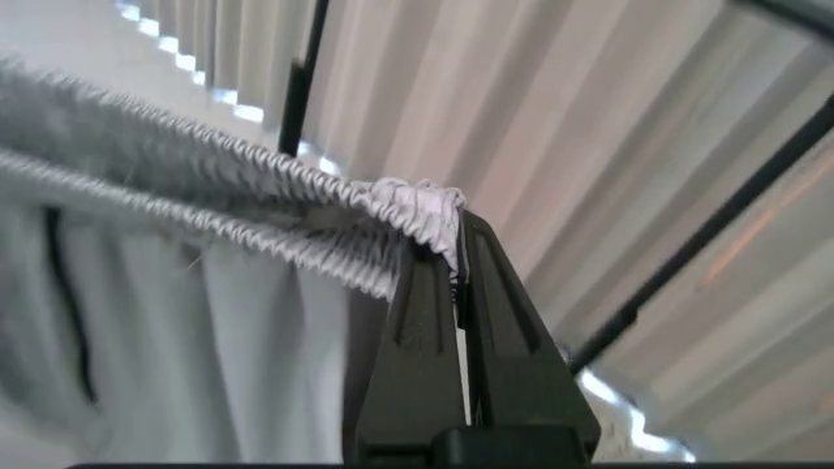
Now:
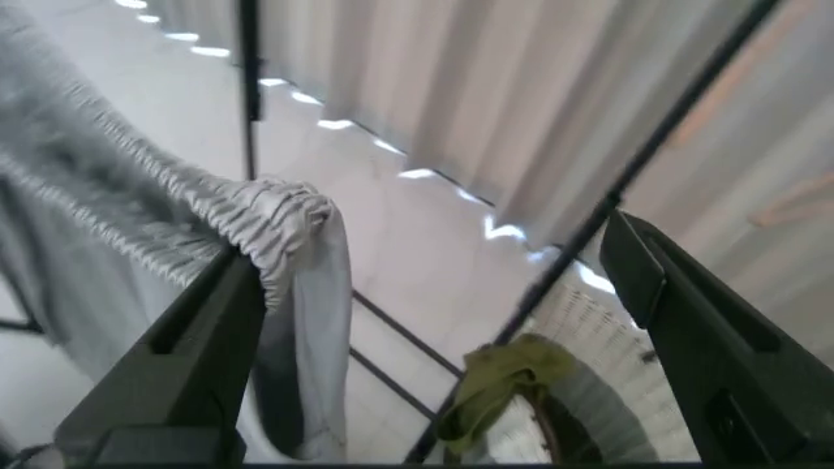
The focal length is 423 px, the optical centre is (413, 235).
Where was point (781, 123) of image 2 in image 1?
[786, 258]
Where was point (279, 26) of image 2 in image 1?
[317, 98]
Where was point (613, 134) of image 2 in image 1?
[622, 245]
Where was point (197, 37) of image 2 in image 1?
[236, 94]
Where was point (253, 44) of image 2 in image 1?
[297, 117]
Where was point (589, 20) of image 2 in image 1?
[608, 137]
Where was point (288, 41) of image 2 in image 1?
[323, 112]
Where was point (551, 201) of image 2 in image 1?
[556, 300]
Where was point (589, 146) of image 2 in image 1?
[598, 252]
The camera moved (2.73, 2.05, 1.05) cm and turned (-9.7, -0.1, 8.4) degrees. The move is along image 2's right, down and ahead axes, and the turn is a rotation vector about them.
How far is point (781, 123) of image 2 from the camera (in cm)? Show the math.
Match in image 1: (786, 258)
Lens distortion: too large to triangulate
Depth ≈ 99.3 cm
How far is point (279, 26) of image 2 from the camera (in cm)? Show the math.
Match in image 1: (317, 98)
Lens distortion: small
With the camera's turn undone = (317, 98) rotated by (9.7, 0.1, -8.4) degrees = (285, 31)
Disparity in x = 285 − 279 = 6 px, too small to triangulate
Depth ≈ 169.2 cm
